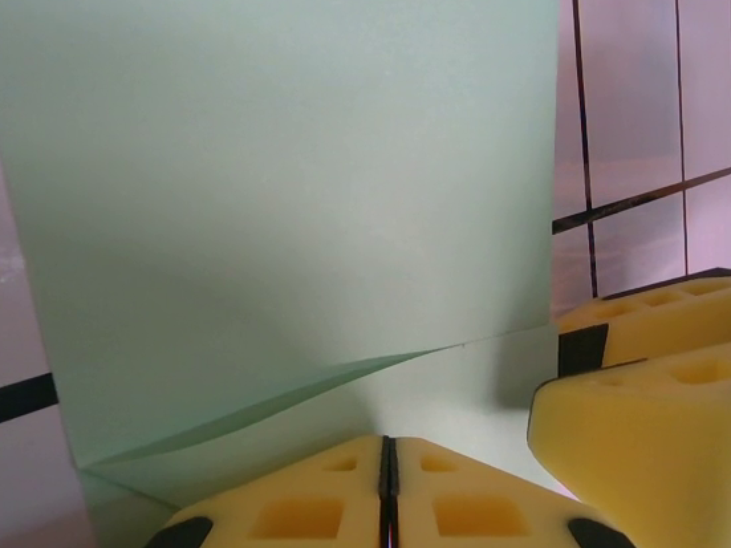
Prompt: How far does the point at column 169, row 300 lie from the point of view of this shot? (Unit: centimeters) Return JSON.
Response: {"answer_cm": 7.3}

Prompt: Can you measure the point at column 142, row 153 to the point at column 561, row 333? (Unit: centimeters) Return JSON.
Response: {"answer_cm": 9.8}

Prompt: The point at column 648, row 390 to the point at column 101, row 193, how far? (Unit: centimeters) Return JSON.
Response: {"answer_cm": 8.8}

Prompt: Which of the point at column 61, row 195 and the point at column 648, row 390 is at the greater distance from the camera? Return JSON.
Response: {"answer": "point at column 648, row 390"}

